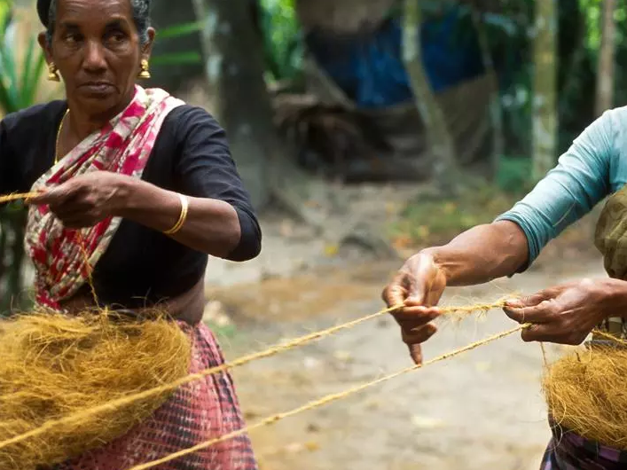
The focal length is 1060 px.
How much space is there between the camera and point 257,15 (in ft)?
38.1

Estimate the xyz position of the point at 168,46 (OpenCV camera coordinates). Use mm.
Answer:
(-1517, -1977, 11146)

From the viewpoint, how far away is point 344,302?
7.33 metres

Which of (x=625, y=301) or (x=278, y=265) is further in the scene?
(x=278, y=265)

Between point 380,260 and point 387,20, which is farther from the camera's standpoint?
point 387,20

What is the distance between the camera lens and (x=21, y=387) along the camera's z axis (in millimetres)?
2299

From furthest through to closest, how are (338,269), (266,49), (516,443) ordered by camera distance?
(266,49) → (338,269) → (516,443)

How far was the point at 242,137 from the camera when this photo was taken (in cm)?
994

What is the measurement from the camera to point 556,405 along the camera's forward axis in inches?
83.7

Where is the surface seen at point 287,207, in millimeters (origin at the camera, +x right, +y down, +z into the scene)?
(-241, -261, 9952)

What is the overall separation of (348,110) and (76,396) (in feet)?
30.9

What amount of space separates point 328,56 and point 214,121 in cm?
967

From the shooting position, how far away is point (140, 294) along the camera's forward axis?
252 centimetres

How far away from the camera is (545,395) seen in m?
2.19

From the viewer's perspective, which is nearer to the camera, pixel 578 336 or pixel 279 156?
pixel 578 336

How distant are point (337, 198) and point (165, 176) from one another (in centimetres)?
817

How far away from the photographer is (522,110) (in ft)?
36.4

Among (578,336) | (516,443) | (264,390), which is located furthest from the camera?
(264,390)

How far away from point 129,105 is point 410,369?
92 cm

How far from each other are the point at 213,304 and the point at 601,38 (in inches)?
152

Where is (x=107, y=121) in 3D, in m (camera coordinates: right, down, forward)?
(-0.48, -0.27, 2.47)

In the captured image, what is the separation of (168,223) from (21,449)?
57 centimetres

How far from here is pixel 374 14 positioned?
451 inches
